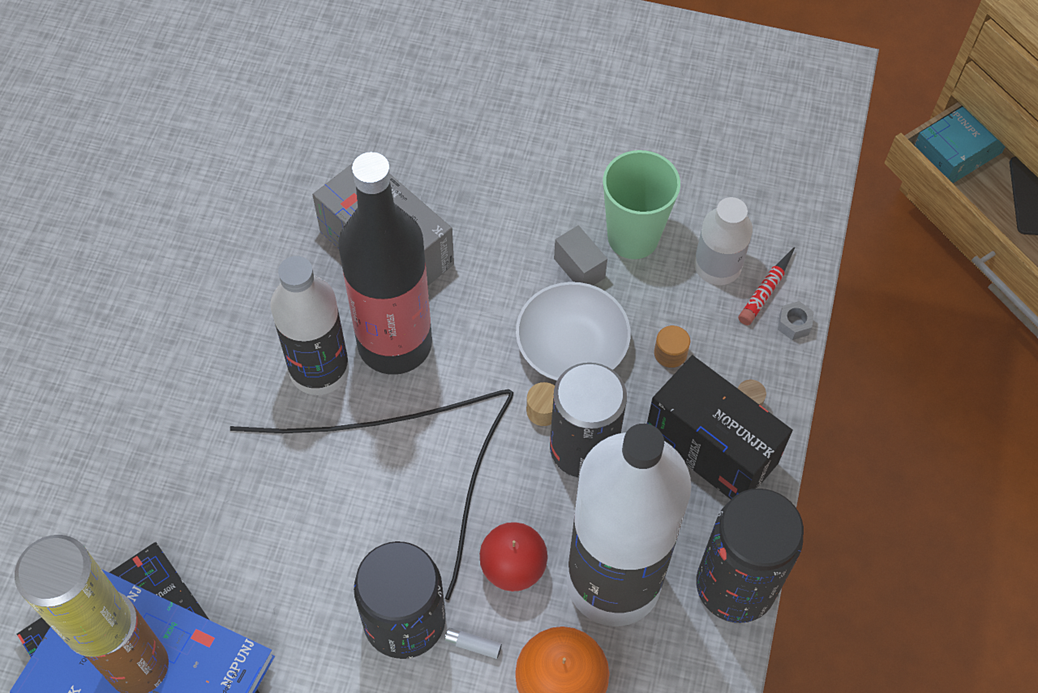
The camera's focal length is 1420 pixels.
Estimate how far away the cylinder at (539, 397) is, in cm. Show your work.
True size ≈ 4.1 cm
Endpoints: (537, 424), (541, 382)
Apparent size = √((541 - 537)² + (424 - 382)²) = 42 px
Depth = focal length × true size / apparent size = 1420 × 4.1 / 42 = 138.6 cm
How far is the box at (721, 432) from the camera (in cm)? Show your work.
True size ≈ 12.7 cm
Endpoints: (662, 387), (770, 471)
Apparent size = √((770 - 662)² + (471 - 387)²) = 137 px
Depth = focal length × true size / apparent size = 1420 × 12.7 / 137 = 131.6 cm
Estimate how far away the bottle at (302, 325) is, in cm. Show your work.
True size ≈ 5.7 cm
Endpoints: (277, 331), (339, 318)
Apparent size = √((339 - 277)² + (331 - 318)²) = 63 px
Depth = focal length × true size / apparent size = 1420 × 5.7 / 63 = 128.5 cm
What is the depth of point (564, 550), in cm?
133.1
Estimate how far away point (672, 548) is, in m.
1.172
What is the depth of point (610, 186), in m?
1.437
